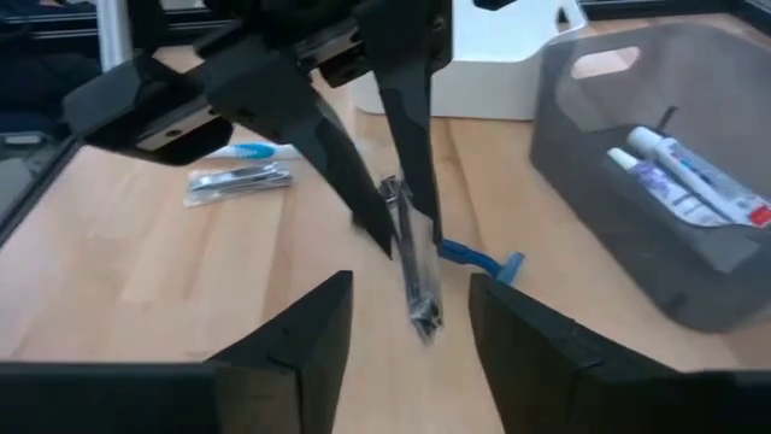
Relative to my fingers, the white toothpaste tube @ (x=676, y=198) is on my right.
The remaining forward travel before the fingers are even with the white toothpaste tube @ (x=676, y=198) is 5 in.
